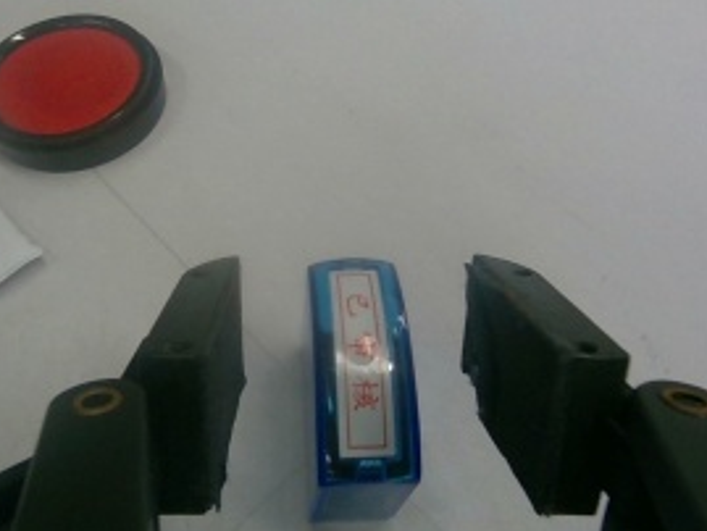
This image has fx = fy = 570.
**Question:** Compare the depth of the blue stamp at <361, 382> and point <295, 366>. Which is farther?
**Answer:** point <295, 366>

**Question:** Tell me the distance between the camera and point <508, 322>. [cm]
**Answer:** ~8.7cm

**Question:** What's the 3D distance point <274, 148> to the blue stamp at <361, 382> in cm?
**Answer:** ~12.3cm

**Question:** Is distance camera to point <56, 253> smaller than 42cm? Write 1 for yes and 0 for no.
**Answer:** 1

**Question:** Distance of point <398, 293> from the lens in cm?
**Answer:** ~11.8cm

**Question:** How much distance separates the camera from point <324, 500> in cm?
**Answer:** ~11.6cm

**Question:** At what distance from the camera does point <274, 148> appear in cm?
**Answer:** ~20.6cm

